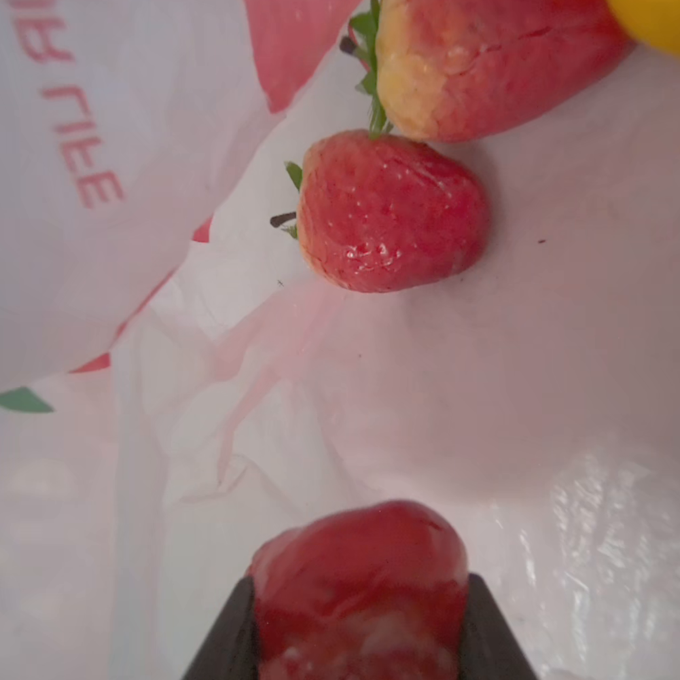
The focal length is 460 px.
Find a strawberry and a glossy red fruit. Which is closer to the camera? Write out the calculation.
Strawberry: at (391, 229), depth ≈ 13.3 cm
Glossy red fruit: at (359, 581), depth ≈ 7.2 cm
Comparison: 7.2 < 13.3
Answer: glossy red fruit
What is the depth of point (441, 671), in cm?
7.1
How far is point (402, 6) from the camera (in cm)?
11.4
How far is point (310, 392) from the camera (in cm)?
22.0
